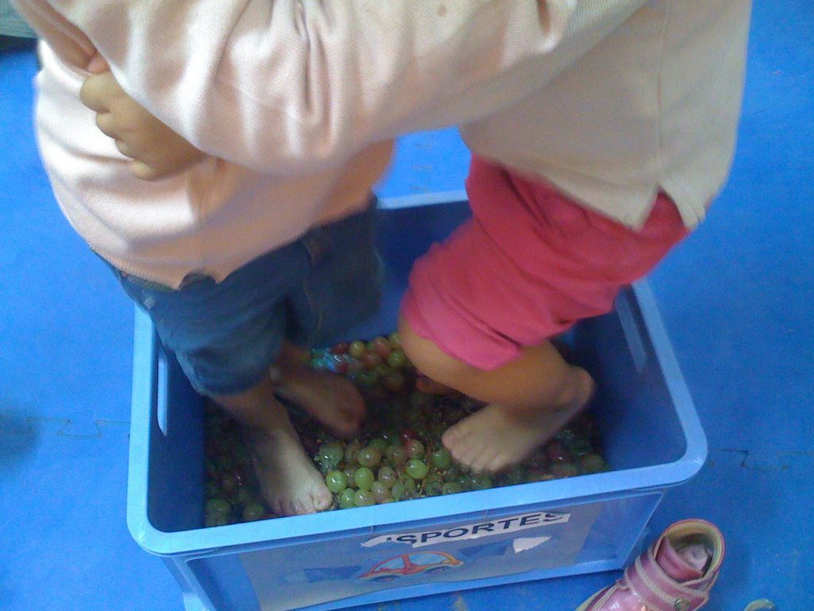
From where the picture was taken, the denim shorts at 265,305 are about 106.3 cm away.
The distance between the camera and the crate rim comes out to 104.5 cm.
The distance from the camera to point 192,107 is 74.1 cm.
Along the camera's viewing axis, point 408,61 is 74.5 cm out.
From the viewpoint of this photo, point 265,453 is 128.6 cm away.
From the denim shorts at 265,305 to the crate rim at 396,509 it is 22.2 cm.
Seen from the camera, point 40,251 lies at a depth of 155.0 cm.
